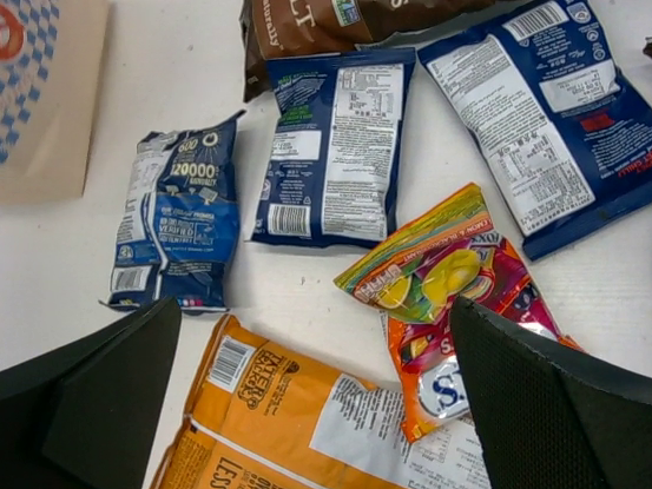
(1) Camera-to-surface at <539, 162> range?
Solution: Approximately 33.8 centimeters
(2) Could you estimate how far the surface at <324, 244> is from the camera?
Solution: Approximately 39.8 centimeters
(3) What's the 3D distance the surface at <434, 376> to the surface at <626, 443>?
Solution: Approximately 25.9 centimeters
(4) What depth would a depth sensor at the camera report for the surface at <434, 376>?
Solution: Approximately 31.4 centimeters
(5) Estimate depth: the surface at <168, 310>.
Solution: Approximately 13.5 centimeters
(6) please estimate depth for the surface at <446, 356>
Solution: Approximately 31.6 centimeters
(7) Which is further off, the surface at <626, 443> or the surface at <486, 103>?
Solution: The surface at <486, 103>
